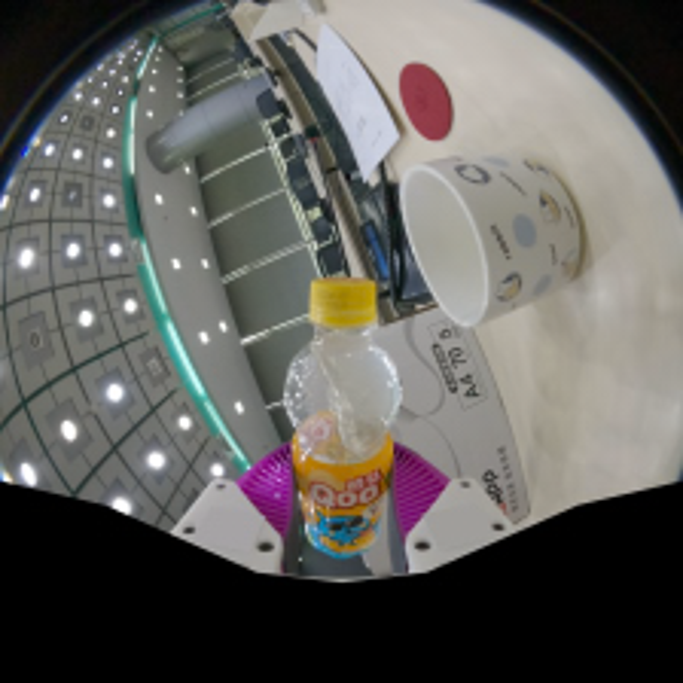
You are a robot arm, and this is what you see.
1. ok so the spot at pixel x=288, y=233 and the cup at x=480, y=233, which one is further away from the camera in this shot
It would be the spot at pixel x=288, y=233.
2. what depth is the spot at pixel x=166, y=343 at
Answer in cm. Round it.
Approximately 305 cm.
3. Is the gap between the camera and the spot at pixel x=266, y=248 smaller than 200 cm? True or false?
false
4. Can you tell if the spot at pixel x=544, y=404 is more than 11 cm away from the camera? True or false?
true
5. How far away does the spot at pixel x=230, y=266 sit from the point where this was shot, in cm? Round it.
The depth is 503 cm.
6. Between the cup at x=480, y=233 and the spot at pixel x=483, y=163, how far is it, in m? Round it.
My estimate is 0.04 m.
